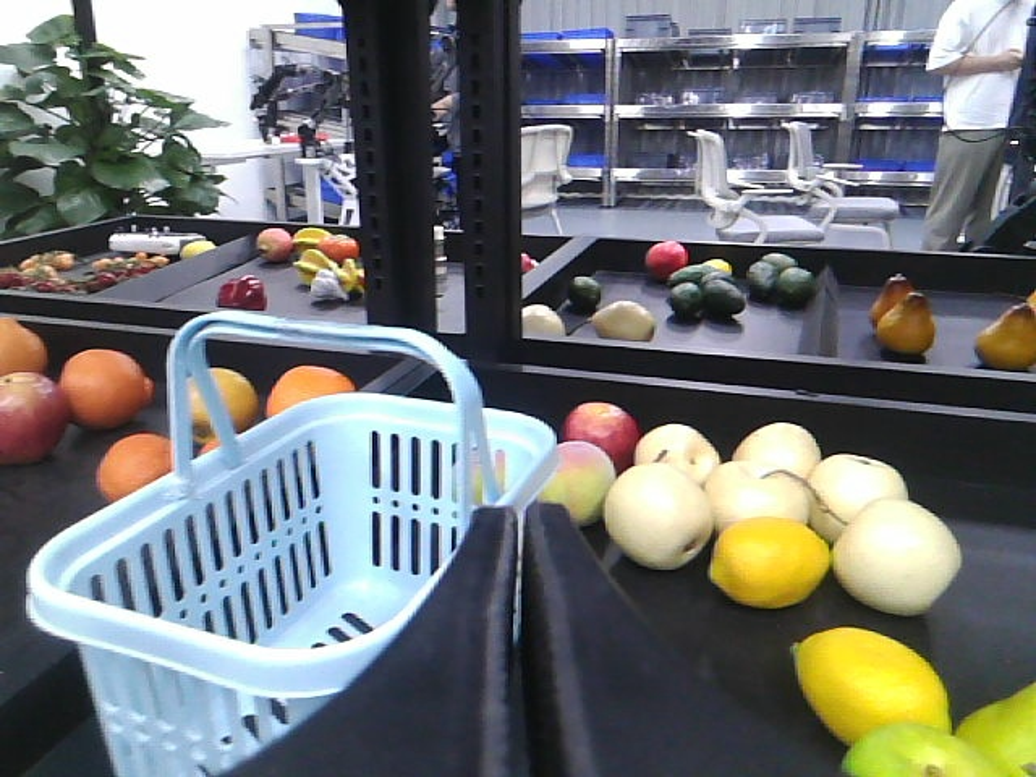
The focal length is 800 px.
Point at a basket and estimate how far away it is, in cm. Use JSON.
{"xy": [229, 594], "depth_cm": 51.0}
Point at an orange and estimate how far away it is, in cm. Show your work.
Position in the image: (308, 381)
Endpoints: (269, 395), (340, 374)
Size in pixels = sqrt((340 - 269)^2 + (395 - 374)^2) = 74 px
Real size ≈ 7.5 cm
Depth = focal length * real size / size in pixels = 800 * 7.5 / 74 = 81.1 cm
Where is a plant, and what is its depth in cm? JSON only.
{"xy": [106, 149], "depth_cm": 272.4}
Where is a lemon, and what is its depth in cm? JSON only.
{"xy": [865, 680], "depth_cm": 44.7}
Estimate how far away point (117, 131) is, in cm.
276.4
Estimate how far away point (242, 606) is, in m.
0.52
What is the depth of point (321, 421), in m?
0.58
